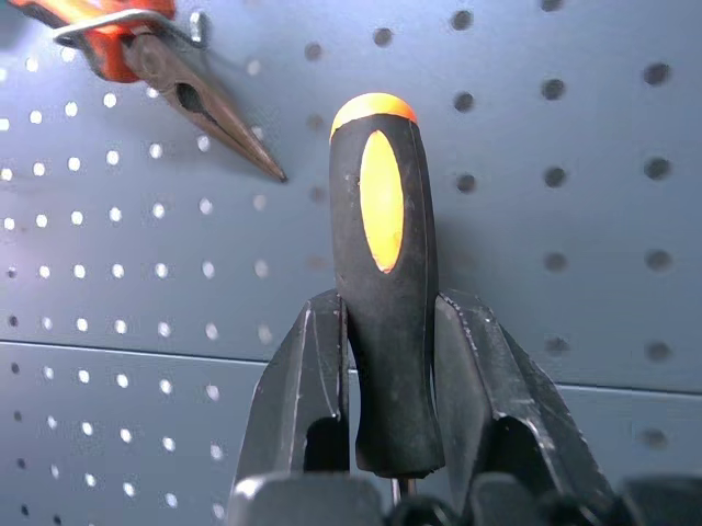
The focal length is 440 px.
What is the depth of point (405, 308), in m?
0.087
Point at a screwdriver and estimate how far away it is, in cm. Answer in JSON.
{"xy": [385, 274], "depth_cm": 8.8}
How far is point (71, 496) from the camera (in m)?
0.197
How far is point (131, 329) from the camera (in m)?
0.180
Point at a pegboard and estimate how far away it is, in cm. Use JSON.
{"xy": [570, 196], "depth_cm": 12.0}
